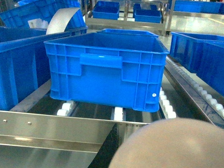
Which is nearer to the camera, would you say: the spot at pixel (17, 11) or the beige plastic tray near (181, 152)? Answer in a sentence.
Of the spot at pixel (17, 11) and the beige plastic tray near (181, 152), the one in front from the camera's view is the beige plastic tray near (181, 152).
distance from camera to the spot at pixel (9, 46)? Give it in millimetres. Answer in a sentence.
The depth of the spot at pixel (9, 46) is 363 millimetres.
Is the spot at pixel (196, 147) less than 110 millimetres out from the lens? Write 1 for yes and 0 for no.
1
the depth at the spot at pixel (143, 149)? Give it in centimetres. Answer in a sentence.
The spot at pixel (143, 149) sits 7.9 centimetres from the camera.
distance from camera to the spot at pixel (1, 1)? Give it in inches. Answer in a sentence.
The z-distance from the camera to the spot at pixel (1, 1) is 39.0 inches.
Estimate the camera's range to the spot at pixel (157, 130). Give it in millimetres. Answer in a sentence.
The spot at pixel (157, 130) appears at a camera distance of 87 millimetres.
